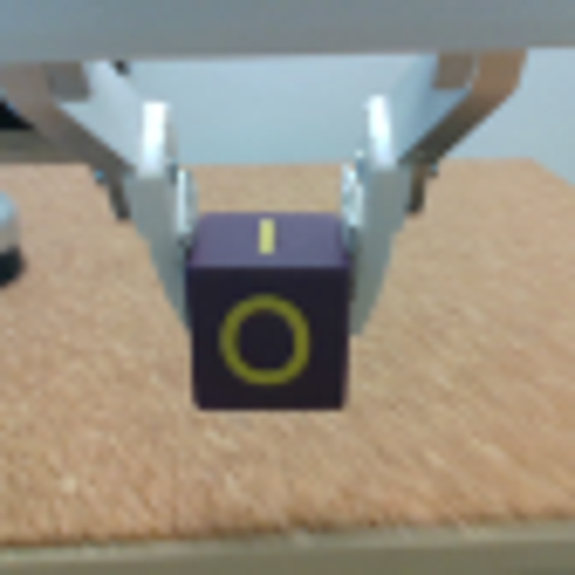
Prompt: In this picture, how far from the camera is the purple block at (270, 318)? In centimeters, please. Round it. Say it as you would aloud.
Response: eighteen centimetres

Prompt: How do the surface at (304, 475) and the surface at (85, 400) compare, which is closer to the camera?
Response: the surface at (304, 475)

Prompt: At what distance from the camera does the surface at (78, 516) appear? In centimeters, please. Round it. Say it as you would aloud.
Response: twenty-two centimetres

Prompt: Camera-to-surface at (181, 331) range? In centimeters, please. Round it. Say it as you would aloud.
Response: thirty-three centimetres

Prompt: What's the range from the camera to the surface at (160, 290)? In centimeters, please. Round it. Say it as you would aloud.
Response: thirty-seven centimetres

